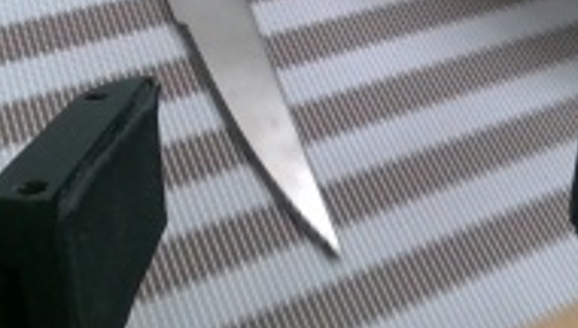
Depth reading at the striped mat at 445,74? Use a full sentence.
Answer:
The camera sees the striped mat at 445,74 at a depth of 179 mm.
Distance, the striped mat at 445,74 to the spot at pixel 223,1? Use a full sentence.
Answer:
The real-world distance between the striped mat at 445,74 and the spot at pixel 223,1 is approximately 64 mm.
How far would I have to move to get from the spot at pixel 354,135 to the spot at pixel 147,305 in a straight line? Use a full sentence.
Answer:
From the spot at pixel 354,135 to the spot at pixel 147,305 it is 64 mm.
